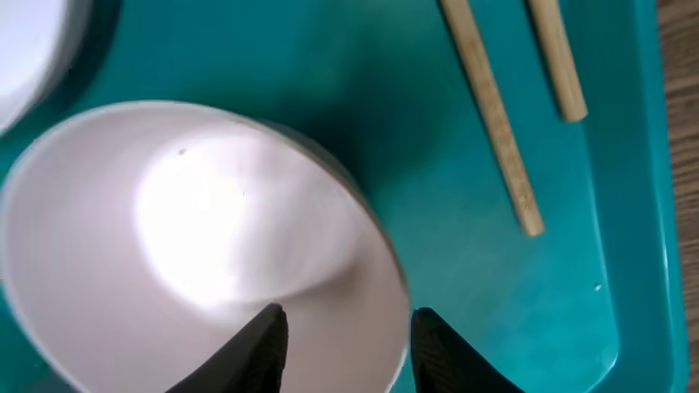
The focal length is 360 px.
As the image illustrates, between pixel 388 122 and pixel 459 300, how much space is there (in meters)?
0.080

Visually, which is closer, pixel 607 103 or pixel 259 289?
pixel 607 103

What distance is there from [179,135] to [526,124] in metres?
0.116

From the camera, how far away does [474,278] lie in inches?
5.64

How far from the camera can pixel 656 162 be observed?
0.346ft

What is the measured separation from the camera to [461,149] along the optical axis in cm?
12.5

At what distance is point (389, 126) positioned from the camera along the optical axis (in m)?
0.125

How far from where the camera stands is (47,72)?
0.124 meters

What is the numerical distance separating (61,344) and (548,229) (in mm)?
174

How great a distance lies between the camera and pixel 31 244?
10.9cm

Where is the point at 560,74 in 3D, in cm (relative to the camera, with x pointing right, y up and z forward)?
(6.6, 3.8, 10.9)

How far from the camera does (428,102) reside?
121 mm

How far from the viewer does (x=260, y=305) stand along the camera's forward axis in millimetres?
140

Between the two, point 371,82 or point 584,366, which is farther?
point 584,366

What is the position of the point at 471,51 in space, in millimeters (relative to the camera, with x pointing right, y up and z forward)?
(38, 45, 110)

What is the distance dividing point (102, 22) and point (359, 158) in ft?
0.332

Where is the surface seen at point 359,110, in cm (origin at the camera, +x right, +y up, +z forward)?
(0.4, 3.0, 12.4)

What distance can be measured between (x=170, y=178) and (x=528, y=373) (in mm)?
171

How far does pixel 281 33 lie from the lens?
118 mm

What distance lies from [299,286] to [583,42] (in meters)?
0.124

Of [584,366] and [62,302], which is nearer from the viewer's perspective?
[62,302]
